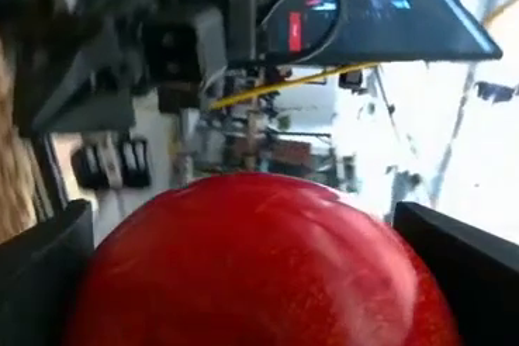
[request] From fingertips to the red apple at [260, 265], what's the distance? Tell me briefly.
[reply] The fingertips are 4 cm from the red apple at [260, 265].
